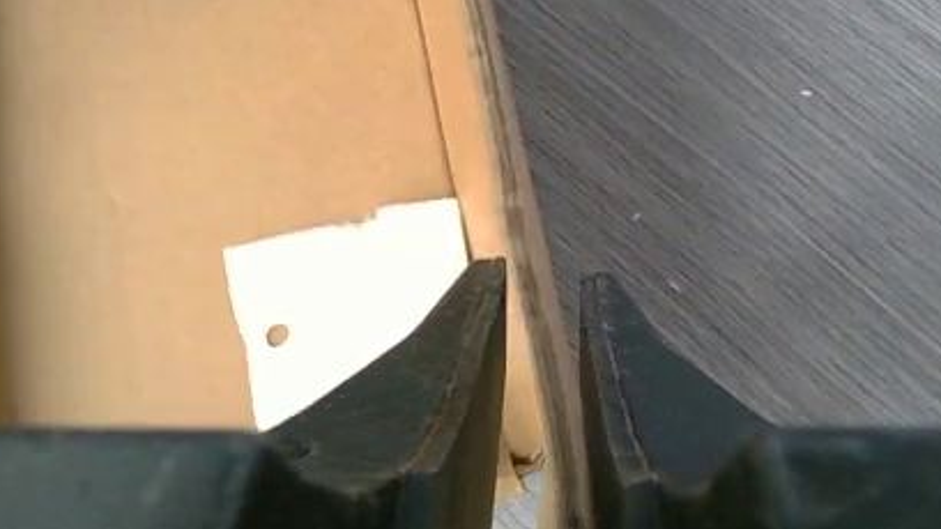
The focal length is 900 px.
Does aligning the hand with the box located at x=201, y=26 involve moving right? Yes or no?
No
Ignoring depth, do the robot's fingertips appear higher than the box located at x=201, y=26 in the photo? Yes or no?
No
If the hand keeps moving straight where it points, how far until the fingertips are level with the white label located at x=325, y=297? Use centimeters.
6cm
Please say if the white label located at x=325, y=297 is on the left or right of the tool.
Left
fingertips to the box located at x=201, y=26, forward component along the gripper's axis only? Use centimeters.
13cm
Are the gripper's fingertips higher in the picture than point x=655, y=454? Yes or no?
Yes
